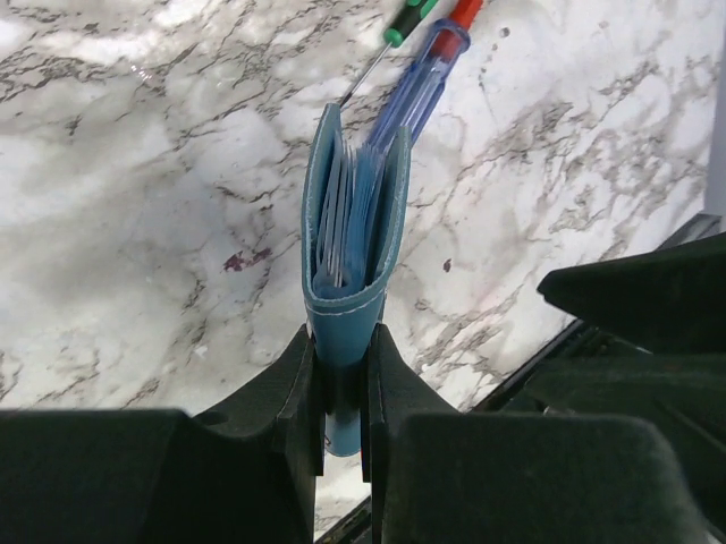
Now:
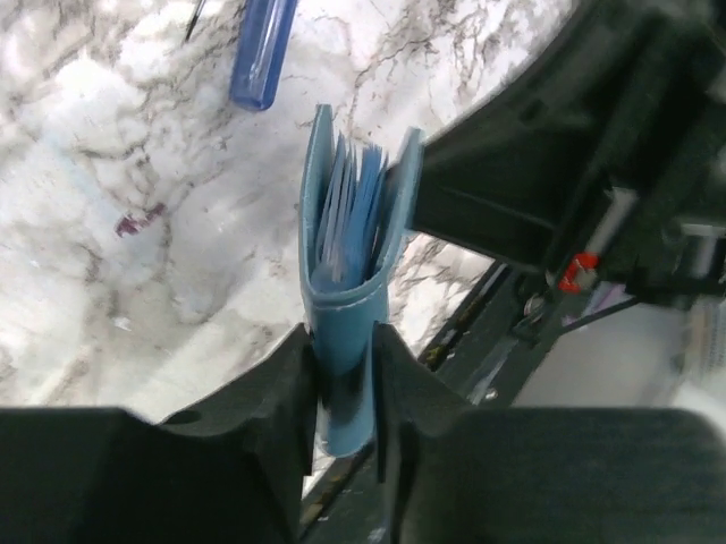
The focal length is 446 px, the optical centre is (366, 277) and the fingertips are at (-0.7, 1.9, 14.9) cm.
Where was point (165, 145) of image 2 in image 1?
[288, 198]
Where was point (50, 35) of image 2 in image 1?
[230, 85]
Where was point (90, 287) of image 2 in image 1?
[185, 311]
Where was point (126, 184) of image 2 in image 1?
[246, 225]
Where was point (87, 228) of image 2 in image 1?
[202, 257]
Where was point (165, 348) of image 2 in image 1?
[228, 382]
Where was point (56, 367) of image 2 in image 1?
[132, 379]
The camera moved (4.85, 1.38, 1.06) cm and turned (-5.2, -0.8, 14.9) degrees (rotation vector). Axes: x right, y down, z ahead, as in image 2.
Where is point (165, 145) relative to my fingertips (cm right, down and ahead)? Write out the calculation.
Same point in image 1: (288, 198)
Lens distortion: small
With the camera's turn undone = (288, 198) rotated by (5.2, 0.8, -14.9) degrees = (270, 179)
Parallax in x = 270 − 165 = 105 px
Pixels from centre = 270 − 366 = -96 px
Depth = (focal length × move right − pixels from centre × move ahead) ÷ parallax = (446 × 4.85 − (-96) × 1.06) ÷ 105 = (2163.1 − (-101.76)) ÷ 105 = 2264.86 ÷ 105 = 21.6 cm
Right of the camera = (x − centre x) × depth ÷ focal length = (165 − 366) × 21.6 ÷ 446 = -9.7 cm
Down from the camera = (y − centre y) × depth ÷ focal length = (145 − 277) × 21.6 ÷ 446 = -6.4 cm
From the fingertips = (right, down, depth) − fingertips = (-9.7, -6.4, 21.6) − (-0.7, 1.9, 14.9) = (-9.0, -8.3, 6.7) cm
Between the fingers? no
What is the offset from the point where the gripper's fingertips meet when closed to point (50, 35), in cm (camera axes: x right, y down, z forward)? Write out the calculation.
Same point in image 1: (230, 85)
Lens distortion: small
With the camera's turn undone = (230, 85) rotated by (5.2, 0.8, -14.9) degrees = (180, 80)
Parallax in x = 180 − 50 = 130 px
Pixels from centre = 180 − 366 = -186 px
Depth = (focal length × move right − pixels from centre × move ahead) ÷ parallax = (446 × 4.85 − (-186) × 1.06) ÷ 130 = (2163.1 − (-197.16)) ÷ 130 = 2360.26 ÷ 130 = 18.2 cm
Right of the camera ≈ -13.1 cm
Down from the camera ≈ -10.0 cm
From the fingertips = (right, down, depth) − fingertips = (-13.1, -10.0, 18.2) − (-0.7, 1.9, 14.9) = (-12.4, -11.9, 3.3) cm
Between the fingers? no
